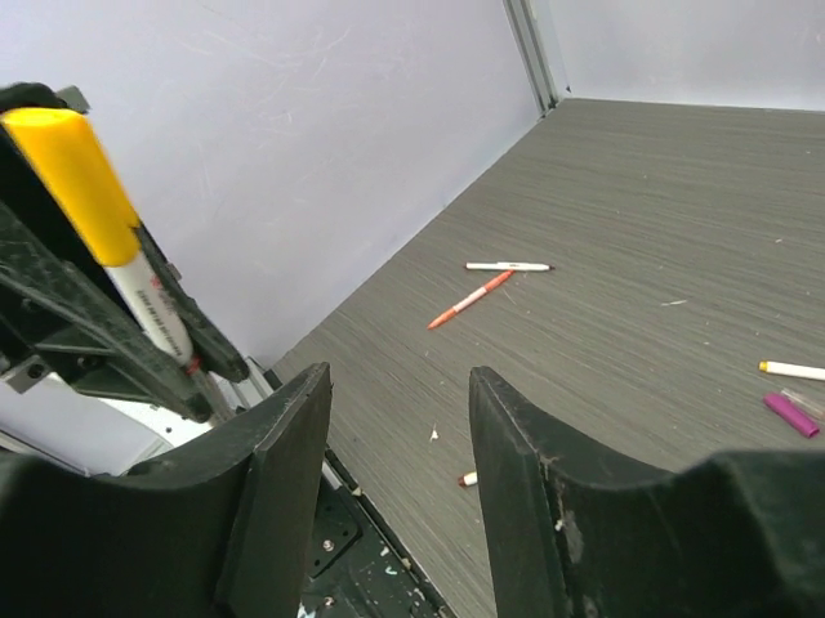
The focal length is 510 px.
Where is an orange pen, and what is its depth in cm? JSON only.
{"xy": [503, 277], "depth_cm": 67.2}
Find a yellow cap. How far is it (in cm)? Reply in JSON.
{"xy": [58, 142], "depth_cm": 11.2}
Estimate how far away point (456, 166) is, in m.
0.92
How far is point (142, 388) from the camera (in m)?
0.19
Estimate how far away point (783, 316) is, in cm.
46.8
